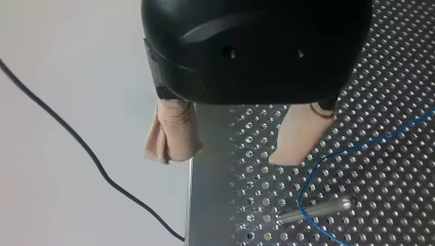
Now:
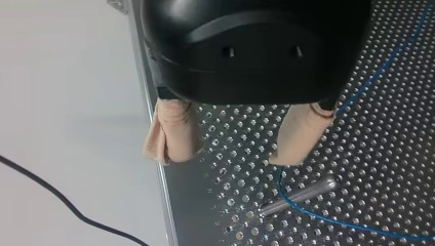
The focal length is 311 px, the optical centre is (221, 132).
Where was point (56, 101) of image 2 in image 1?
[113, 72]
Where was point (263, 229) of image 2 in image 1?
[276, 236]
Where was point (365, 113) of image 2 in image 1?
[421, 144]
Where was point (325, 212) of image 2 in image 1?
[348, 237]
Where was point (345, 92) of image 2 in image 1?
[402, 117]
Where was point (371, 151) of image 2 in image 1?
[418, 186]
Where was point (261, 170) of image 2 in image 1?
[289, 178]
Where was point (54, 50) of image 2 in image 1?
[122, 25]
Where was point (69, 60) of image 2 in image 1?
[132, 37]
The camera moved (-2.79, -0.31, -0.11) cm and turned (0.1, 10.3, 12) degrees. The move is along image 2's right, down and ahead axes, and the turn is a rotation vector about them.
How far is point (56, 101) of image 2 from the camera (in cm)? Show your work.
Same point in image 1: (113, 72)
Lens distortion: small
Corrected for the turn = (113, 72) rotated by (-0.1, -10.3, -12) degrees = (34, 99)
Disparity in x = 34 - 56 = -22 px
Pixels from centre = 34 - 221 = -187 px
Depth = (focal length · move right - pixels from centre · move ahead) / disparity = (311 · (-2.79) - (-187) · (-0.11)) / (-22) = (-867.69 - 20.57) / (-22) = -888.26 / (-22) = 40.4 cm
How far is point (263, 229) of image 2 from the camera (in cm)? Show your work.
Same point in image 1: (276, 236)
Lens distortion: small
Corrected for the turn = (276, 236) rotated by (-0.1, -10.3, -12) degrees = (240, 227)
Disparity in x = 240 - 263 = -23 px
Pixels from centre = 240 - 221 = 19 px
Depth = (focal length · move right - pixels from centre · move ahead) / disparity = (311 · (-2.79) - 19 · (-0.11)) / (-23) = (-867.69 - (-2.09)) / (-23) = -865.6 / (-23) = 37.6 cm
